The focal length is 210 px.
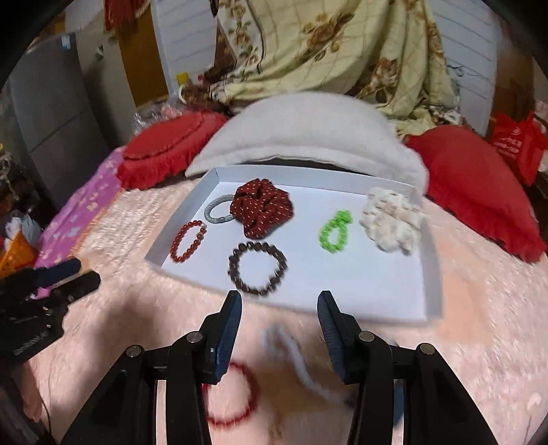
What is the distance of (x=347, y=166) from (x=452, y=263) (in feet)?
0.672

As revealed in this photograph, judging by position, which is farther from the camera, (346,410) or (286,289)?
(286,289)

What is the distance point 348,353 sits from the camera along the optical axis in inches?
2.72

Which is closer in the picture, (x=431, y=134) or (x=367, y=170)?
(x=367, y=170)

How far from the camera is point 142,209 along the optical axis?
0.348 metres

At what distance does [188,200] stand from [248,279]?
164 mm

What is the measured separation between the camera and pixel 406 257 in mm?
223

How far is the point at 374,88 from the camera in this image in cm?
56.5

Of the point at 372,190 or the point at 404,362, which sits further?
the point at 372,190

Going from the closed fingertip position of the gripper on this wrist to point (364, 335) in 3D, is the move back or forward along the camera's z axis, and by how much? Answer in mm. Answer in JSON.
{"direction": "back", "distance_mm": 54}

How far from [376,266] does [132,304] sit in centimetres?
30.6

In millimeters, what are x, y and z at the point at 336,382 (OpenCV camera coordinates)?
(53, 122, 149)

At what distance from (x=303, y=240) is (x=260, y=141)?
7.25 inches

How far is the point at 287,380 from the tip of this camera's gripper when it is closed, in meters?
0.090

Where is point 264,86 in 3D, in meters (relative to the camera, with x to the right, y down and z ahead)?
(-0.041, -0.575, 0.619)

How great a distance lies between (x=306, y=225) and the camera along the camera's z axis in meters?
0.273

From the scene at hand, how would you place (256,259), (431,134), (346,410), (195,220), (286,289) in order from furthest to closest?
(431,134), (195,220), (256,259), (286,289), (346,410)

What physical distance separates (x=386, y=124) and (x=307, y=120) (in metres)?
0.169

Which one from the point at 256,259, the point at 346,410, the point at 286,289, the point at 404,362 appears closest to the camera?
the point at 404,362

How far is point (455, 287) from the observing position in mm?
186

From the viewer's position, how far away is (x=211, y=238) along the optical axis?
0.275 meters

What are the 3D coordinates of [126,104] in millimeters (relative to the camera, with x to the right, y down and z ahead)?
(-1078, -997, 985)

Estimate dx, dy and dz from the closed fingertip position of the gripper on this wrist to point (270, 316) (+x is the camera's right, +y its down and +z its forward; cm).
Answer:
(-0.7, 3.6, 7.1)

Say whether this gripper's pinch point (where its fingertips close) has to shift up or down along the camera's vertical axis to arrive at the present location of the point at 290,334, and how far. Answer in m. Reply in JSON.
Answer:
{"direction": "down", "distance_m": 0.049}

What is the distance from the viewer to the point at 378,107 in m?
0.633

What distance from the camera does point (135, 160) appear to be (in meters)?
0.382

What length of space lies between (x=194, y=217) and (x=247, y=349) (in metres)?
0.215
